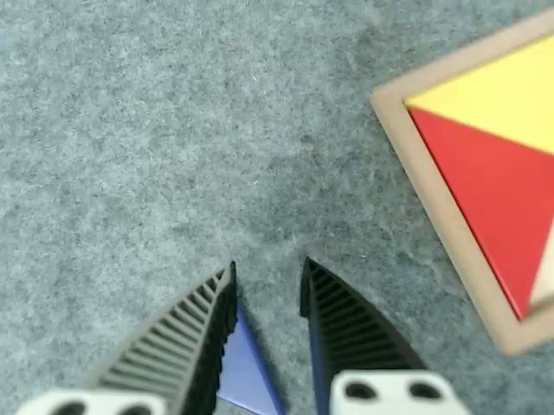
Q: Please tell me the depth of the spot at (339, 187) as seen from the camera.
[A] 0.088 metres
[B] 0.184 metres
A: [B]
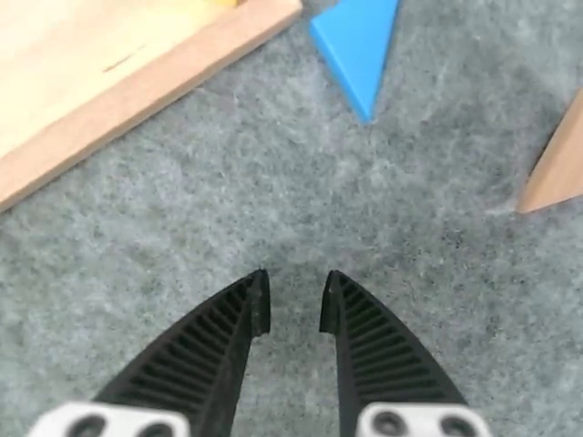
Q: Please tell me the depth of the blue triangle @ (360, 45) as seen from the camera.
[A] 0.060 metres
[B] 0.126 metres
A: [B]
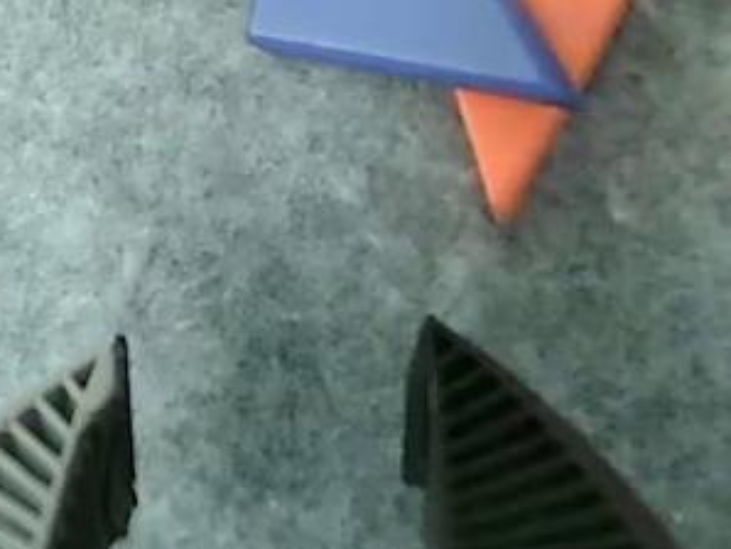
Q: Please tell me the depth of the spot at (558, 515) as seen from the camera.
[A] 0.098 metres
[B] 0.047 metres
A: [A]
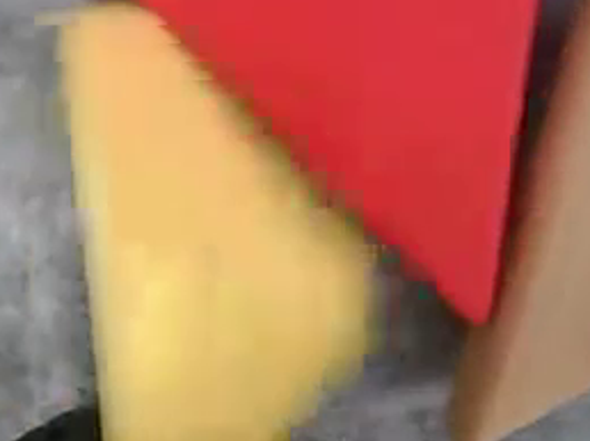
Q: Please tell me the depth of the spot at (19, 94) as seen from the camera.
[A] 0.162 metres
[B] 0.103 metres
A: [B]
